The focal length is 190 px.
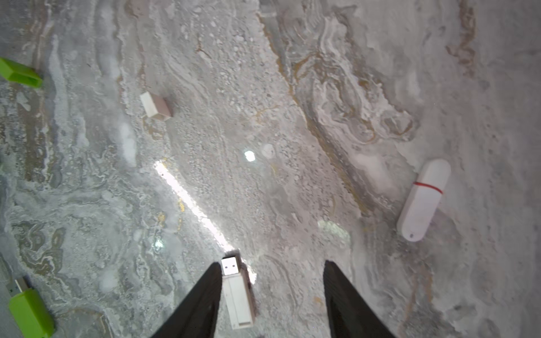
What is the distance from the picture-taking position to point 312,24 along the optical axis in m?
0.14

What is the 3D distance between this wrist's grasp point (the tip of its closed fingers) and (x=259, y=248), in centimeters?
6.0

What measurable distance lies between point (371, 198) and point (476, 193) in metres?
0.07

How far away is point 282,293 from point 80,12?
10.39 inches

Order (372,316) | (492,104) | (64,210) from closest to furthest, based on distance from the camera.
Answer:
(372,316), (492,104), (64,210)

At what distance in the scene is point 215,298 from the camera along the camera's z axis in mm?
88

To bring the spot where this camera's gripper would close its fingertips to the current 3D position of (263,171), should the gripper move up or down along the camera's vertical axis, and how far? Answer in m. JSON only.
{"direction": "up", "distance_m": 0.046}

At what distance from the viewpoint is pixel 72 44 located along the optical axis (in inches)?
5.97

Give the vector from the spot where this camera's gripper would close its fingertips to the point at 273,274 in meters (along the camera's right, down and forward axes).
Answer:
(0.001, 0.032, 0.059)

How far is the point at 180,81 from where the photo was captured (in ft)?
0.49

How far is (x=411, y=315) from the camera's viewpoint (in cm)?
14.9

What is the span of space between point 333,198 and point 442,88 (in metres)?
0.11

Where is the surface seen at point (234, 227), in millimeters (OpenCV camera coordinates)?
(-30, 47, 154)

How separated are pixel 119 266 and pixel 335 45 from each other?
241 millimetres

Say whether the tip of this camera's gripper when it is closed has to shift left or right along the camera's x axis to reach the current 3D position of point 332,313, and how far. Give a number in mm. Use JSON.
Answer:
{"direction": "right", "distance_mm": 26}

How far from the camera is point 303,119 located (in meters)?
0.14

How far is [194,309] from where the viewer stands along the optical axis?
6.6 cm

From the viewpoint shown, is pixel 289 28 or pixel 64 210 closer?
pixel 289 28

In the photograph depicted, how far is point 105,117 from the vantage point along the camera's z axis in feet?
0.51

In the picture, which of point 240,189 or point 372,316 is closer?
point 372,316

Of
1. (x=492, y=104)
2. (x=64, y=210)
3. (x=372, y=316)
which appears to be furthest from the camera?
(x=64, y=210)

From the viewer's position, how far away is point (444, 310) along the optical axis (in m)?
0.15

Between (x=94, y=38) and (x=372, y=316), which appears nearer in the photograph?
(x=372, y=316)

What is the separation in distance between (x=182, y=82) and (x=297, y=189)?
119 mm

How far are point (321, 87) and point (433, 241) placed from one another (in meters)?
0.14

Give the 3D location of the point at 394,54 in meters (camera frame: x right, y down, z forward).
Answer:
(0.090, -0.075, 0.137)

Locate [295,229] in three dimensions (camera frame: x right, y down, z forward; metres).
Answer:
(0.020, 0.047, 0.150)
